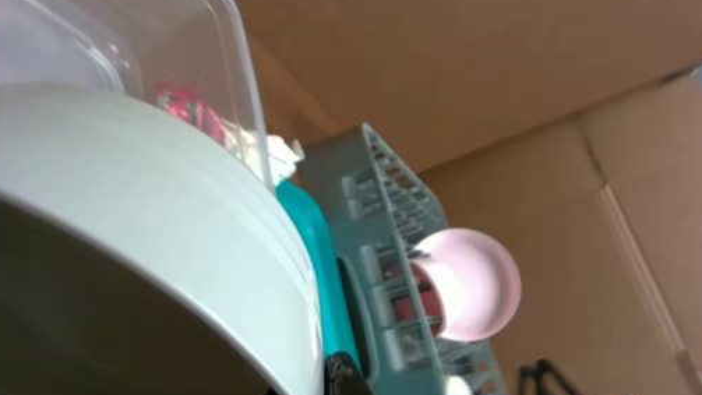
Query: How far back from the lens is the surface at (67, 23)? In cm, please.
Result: 30.5 centimeters
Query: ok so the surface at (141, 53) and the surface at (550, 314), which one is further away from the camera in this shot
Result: The surface at (550, 314)
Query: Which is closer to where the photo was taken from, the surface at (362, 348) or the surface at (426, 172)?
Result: The surface at (362, 348)
